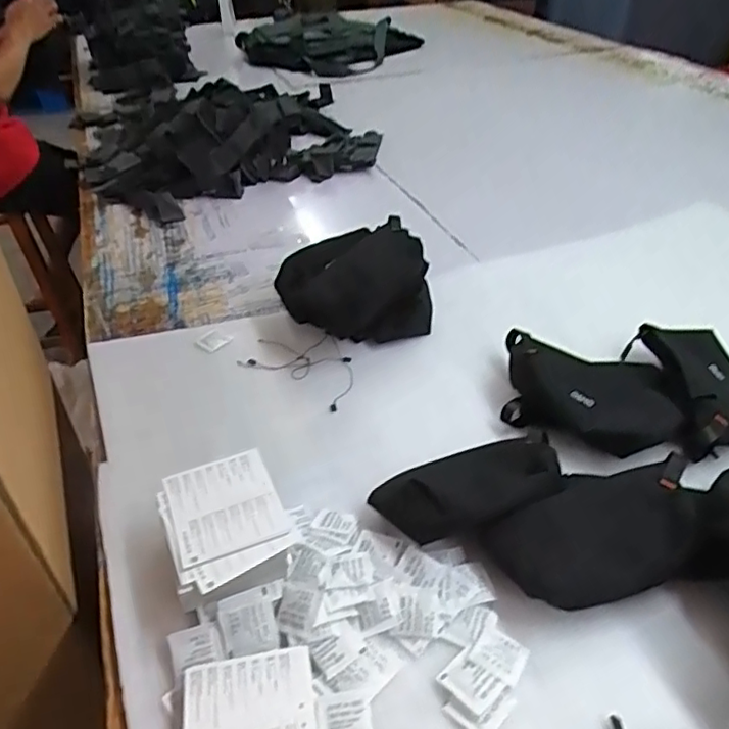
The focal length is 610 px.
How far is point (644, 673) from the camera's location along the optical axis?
46.9cm

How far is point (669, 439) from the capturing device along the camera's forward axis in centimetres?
65.2

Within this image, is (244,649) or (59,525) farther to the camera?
(59,525)

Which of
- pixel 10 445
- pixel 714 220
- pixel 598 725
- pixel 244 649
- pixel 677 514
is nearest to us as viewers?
pixel 598 725

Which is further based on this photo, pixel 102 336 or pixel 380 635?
pixel 102 336

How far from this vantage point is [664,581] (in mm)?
519

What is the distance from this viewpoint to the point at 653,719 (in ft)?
1.452

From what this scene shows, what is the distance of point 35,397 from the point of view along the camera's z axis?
1.026 m

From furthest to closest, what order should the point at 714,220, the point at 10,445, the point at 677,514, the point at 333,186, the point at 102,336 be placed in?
the point at 333,186, the point at 714,220, the point at 10,445, the point at 102,336, the point at 677,514

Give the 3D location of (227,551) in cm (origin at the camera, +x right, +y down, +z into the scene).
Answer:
(-11.3, 15.4, 50.1)

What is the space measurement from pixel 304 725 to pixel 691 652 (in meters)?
0.306

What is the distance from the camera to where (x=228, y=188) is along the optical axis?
1278mm

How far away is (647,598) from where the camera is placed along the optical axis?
1.696 feet

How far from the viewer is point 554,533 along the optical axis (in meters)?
0.537

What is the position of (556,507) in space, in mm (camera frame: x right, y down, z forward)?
(173, 129, 547)

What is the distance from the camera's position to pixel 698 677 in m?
0.465

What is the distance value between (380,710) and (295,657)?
0.243 ft

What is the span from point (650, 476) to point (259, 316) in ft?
1.851

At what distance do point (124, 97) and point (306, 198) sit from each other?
3.496ft

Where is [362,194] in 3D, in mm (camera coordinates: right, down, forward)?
(-4, -398, 1427)

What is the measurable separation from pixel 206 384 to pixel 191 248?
13.35 inches

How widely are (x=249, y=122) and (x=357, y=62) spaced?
1.465 metres

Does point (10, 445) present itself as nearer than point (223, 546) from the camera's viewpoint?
No
